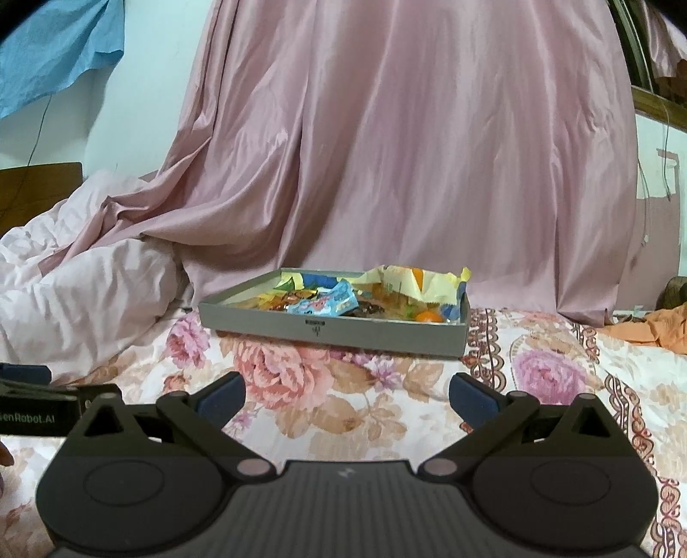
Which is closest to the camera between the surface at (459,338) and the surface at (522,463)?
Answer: surface at (522,463)
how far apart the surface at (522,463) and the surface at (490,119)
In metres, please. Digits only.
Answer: 0.629
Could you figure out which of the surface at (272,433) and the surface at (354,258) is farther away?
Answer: surface at (354,258)
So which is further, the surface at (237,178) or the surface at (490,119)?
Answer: surface at (237,178)
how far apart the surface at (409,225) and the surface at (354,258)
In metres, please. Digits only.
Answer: 0.138
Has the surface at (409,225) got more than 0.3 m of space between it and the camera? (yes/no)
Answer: yes
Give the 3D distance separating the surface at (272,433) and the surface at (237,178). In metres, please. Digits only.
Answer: 0.501
